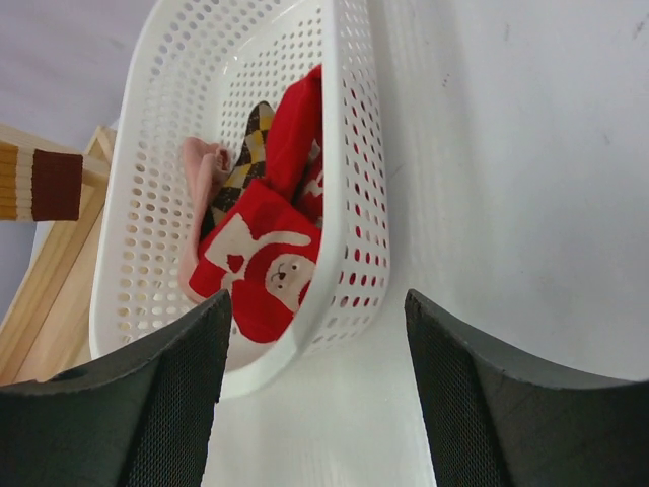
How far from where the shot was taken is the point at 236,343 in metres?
0.305

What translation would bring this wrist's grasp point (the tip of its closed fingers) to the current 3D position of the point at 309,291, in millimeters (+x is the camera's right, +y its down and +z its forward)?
(-3, -2, 10)

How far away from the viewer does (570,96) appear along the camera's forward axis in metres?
0.196

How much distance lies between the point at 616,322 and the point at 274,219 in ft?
0.577

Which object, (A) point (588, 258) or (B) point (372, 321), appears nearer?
(A) point (588, 258)

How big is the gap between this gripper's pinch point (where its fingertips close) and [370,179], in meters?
0.090

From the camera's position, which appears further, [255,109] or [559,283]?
[255,109]

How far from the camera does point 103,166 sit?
0.434 meters

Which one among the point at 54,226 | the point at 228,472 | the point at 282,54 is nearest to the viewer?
the point at 228,472

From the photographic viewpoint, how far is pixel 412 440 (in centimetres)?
20.6

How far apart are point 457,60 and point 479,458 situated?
232 mm

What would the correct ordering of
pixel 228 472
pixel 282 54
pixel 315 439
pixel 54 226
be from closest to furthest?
pixel 315 439 < pixel 228 472 < pixel 282 54 < pixel 54 226

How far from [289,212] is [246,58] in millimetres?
239

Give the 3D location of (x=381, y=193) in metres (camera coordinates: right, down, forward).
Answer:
(0.034, -0.030, 0.230)

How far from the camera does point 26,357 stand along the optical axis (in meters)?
0.613

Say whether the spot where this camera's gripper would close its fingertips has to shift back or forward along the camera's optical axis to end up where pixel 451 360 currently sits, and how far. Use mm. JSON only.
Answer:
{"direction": "back", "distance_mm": 53}

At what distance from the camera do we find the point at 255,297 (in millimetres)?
256

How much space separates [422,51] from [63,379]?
10.64 inches

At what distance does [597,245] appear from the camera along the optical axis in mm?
174

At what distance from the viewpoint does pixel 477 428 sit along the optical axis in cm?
8.1

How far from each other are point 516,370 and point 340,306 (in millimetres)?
117

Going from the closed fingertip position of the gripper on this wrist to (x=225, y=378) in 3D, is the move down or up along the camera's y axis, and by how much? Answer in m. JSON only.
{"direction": "down", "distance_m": 0.040}

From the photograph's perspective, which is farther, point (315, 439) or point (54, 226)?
point (54, 226)

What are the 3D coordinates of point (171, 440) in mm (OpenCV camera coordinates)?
(-34, 44, 89)

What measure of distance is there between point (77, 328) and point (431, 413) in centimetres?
53.8

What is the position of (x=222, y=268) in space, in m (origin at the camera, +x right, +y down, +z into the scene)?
(-0.061, 0.015, 0.243)

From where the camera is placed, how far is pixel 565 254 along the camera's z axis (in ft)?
0.595
